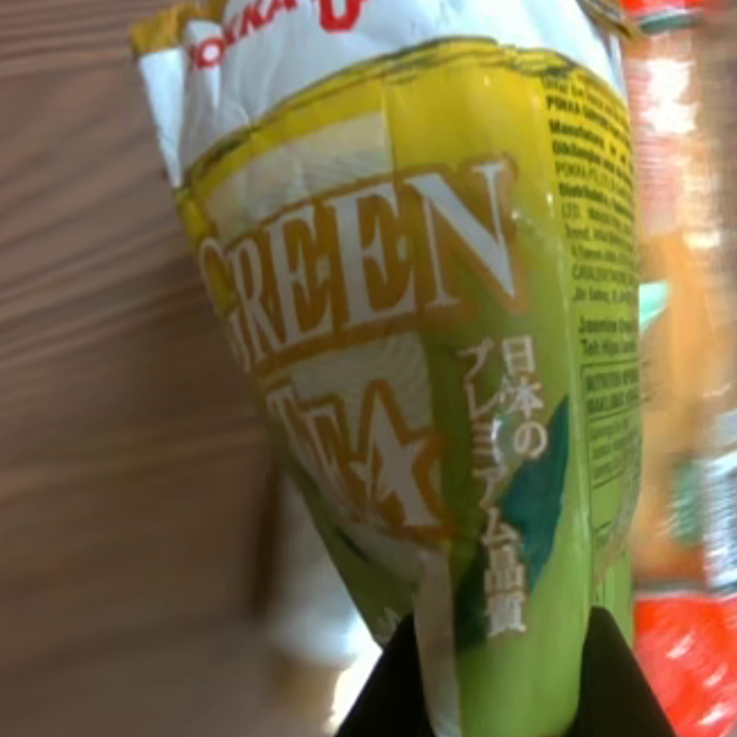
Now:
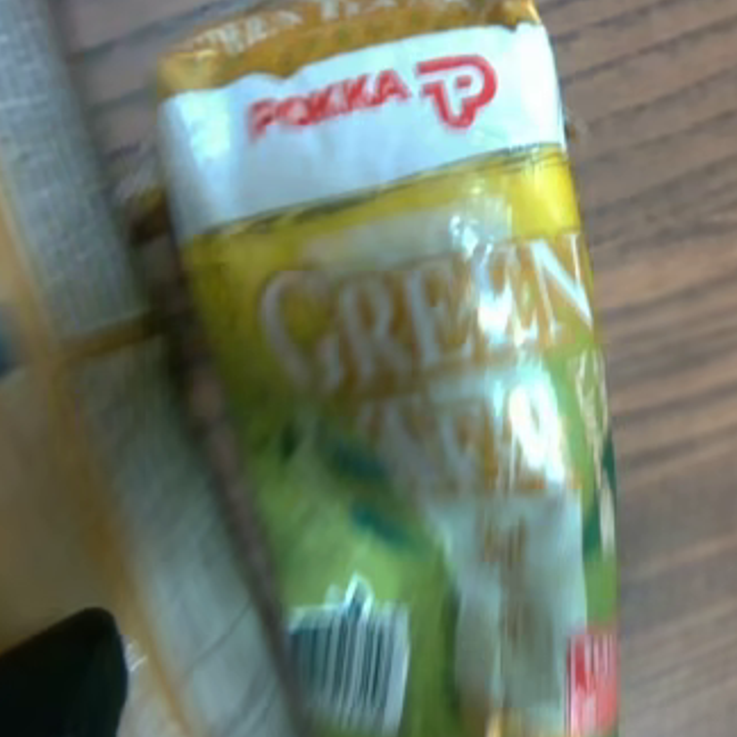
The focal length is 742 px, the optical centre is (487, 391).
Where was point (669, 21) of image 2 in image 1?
out of view
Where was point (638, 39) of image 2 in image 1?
out of view
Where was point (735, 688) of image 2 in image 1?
out of view
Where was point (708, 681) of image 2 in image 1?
out of view
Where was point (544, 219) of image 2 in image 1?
moved
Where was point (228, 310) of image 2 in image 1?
moved
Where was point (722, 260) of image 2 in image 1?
out of view
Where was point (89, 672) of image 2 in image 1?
on the gripper
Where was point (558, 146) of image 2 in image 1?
moved
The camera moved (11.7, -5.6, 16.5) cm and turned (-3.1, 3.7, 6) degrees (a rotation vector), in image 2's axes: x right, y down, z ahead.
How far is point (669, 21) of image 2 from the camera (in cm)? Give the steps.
Match in image 1: out of view, so can't triangulate
Depth by eye ≈ 14.2 cm
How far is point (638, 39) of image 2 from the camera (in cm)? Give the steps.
Match in image 1: out of view, so can't triangulate
Depth by eye ≈ 14.1 cm
